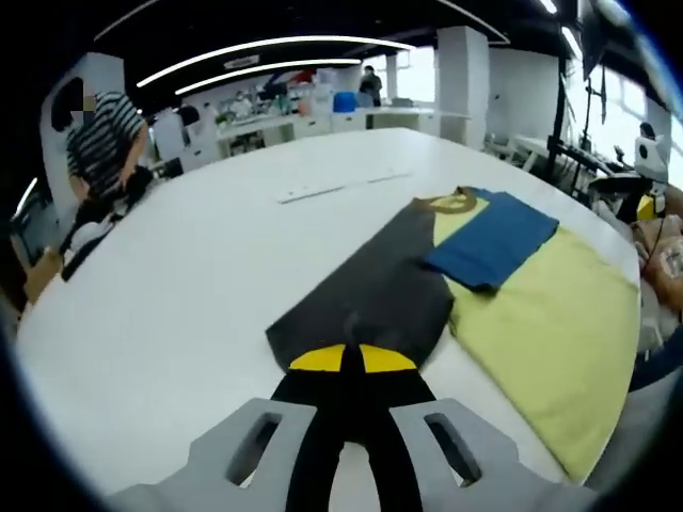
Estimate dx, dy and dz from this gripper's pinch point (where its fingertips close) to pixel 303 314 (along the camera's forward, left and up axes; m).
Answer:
(0.067, 0.039, -0.005)

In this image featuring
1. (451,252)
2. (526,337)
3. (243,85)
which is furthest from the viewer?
(243,85)

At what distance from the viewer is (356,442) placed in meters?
0.114

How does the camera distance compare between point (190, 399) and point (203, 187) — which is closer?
point (190, 399)

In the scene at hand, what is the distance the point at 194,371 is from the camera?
149 millimetres

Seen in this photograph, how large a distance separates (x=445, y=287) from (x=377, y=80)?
4516 mm

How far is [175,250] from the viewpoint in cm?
30.1

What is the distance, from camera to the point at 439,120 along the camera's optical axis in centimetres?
260.4

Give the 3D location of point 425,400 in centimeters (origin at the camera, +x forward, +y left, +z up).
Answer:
(6.0, -2.4, -4.9)

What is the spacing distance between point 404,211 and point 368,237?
0.081m

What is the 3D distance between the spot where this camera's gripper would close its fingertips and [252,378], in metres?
0.099

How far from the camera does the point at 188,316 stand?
199 millimetres

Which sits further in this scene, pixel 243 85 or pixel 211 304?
pixel 243 85

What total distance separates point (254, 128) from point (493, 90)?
4502mm

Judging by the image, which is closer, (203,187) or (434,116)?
(203,187)

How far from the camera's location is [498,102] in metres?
3.080

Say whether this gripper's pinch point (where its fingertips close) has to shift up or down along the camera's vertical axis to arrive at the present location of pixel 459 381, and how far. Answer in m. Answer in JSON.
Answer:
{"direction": "down", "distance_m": 0.052}

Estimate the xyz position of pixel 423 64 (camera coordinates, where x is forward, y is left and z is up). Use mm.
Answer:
(3564, -1594, 4137)

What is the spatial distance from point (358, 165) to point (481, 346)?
48.3 centimetres

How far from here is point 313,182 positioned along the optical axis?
0.459m

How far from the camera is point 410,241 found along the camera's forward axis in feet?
0.907

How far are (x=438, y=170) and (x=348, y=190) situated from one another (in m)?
0.250

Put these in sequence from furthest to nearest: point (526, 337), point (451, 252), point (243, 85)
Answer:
point (243, 85) > point (451, 252) > point (526, 337)

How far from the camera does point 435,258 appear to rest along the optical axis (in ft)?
0.787

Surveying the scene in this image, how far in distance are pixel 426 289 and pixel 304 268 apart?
13.5cm

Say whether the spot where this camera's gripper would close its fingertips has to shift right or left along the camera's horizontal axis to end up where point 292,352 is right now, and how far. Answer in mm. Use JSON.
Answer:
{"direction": "left", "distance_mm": 42}

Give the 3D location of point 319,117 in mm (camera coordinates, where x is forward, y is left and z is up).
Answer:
(2014, 323, 1358)
